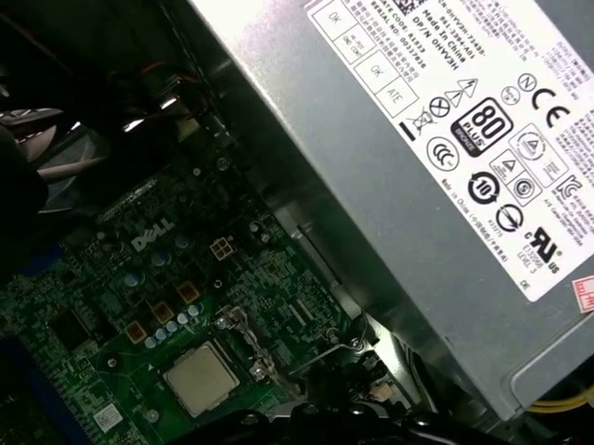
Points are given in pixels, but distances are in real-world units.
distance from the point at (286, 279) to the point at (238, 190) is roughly 0.059 meters
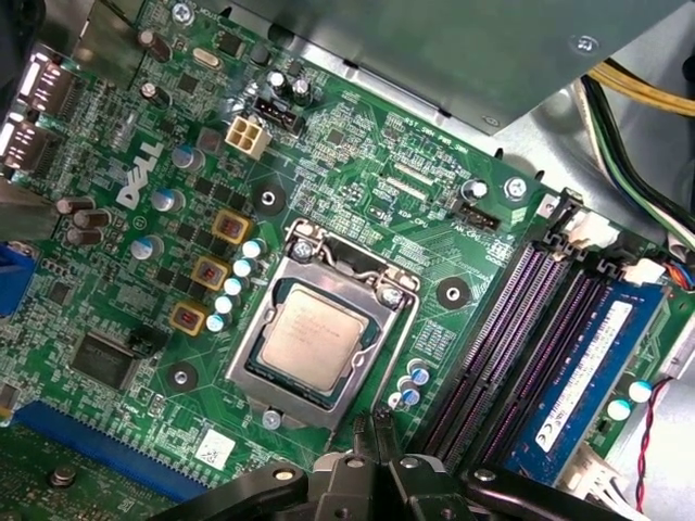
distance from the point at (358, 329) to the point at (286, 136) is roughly 0.074 meters
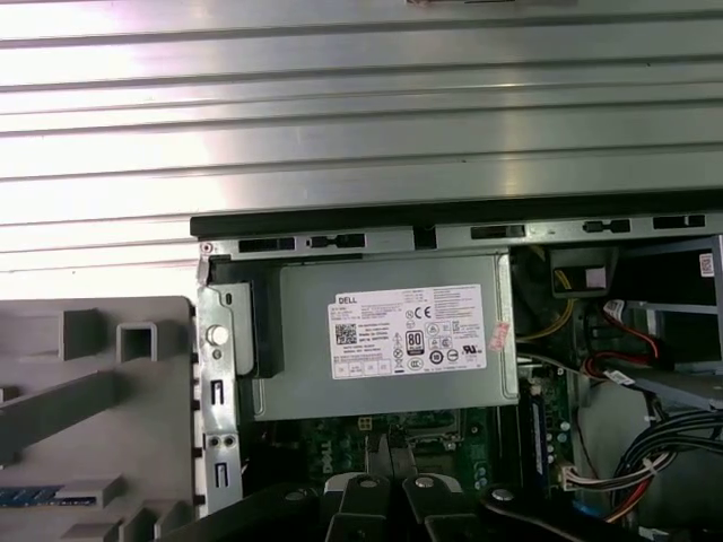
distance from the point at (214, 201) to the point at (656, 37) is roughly 0.419 meters
